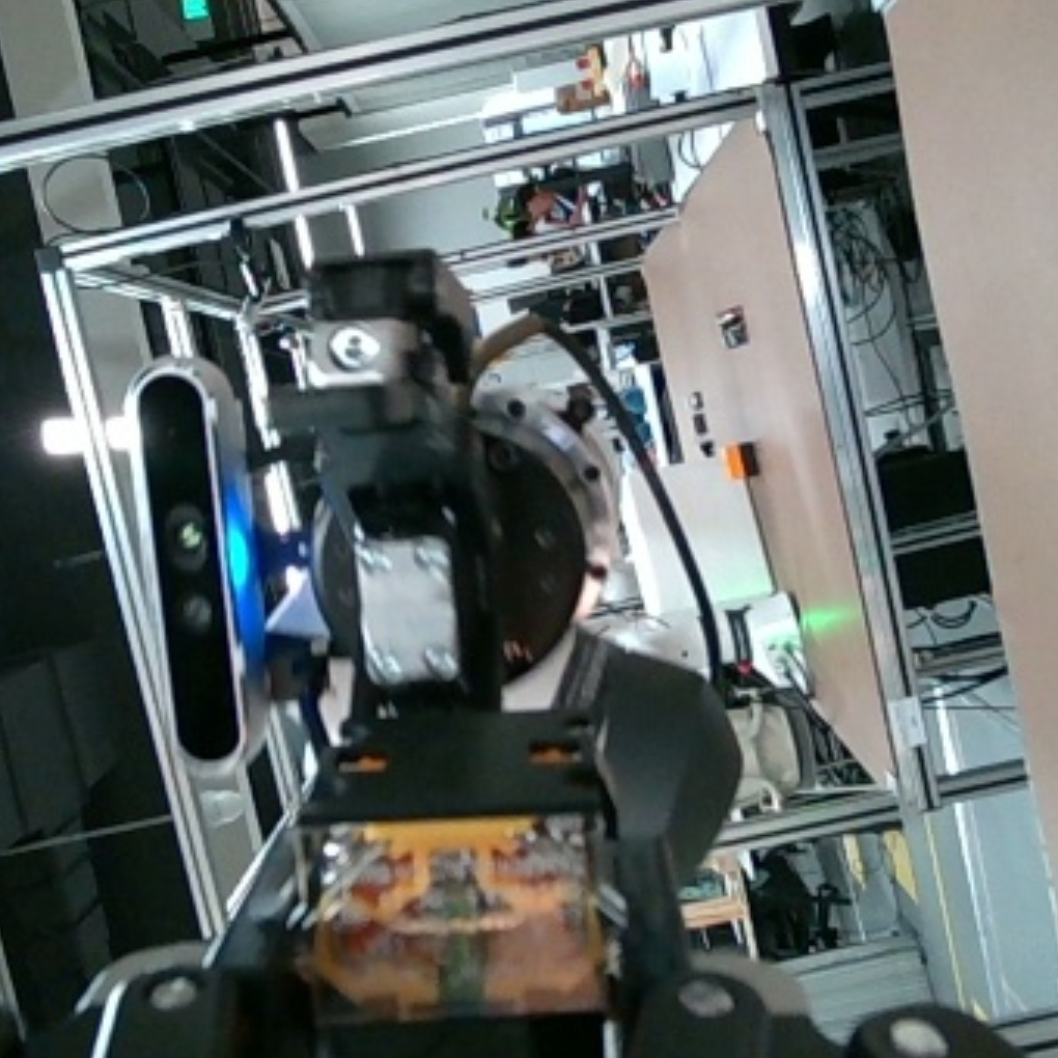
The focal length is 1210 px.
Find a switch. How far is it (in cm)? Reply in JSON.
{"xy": [462, 922], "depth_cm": 12.5}
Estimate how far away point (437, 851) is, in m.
0.125
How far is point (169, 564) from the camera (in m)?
0.281
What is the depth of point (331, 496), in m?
0.228
